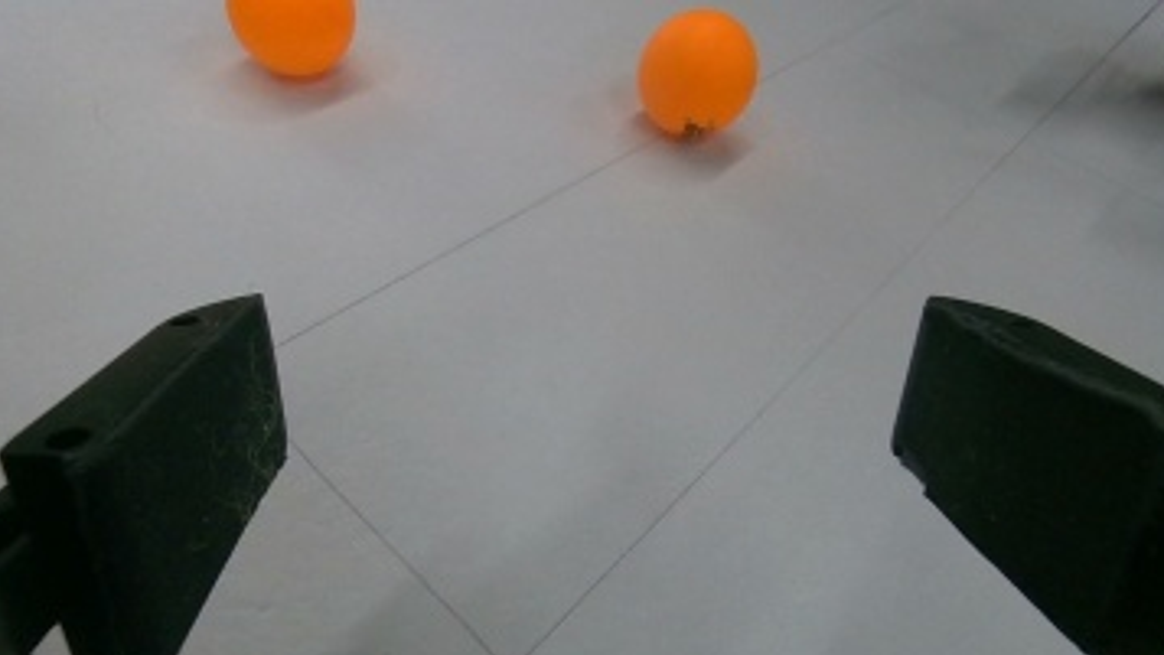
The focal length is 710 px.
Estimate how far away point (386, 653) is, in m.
0.13
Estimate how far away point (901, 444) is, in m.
0.09
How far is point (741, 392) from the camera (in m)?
0.18
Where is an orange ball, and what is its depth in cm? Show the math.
Position in the image: (699, 60)
Endpoints: (640, 73), (758, 73)
Size in the image = 758 - 640 = 118 px
Physical size: about 3.8 cm
Depth = focal length * physical size / size in the image = 710 * 3.8 / 118 = 22.9 cm
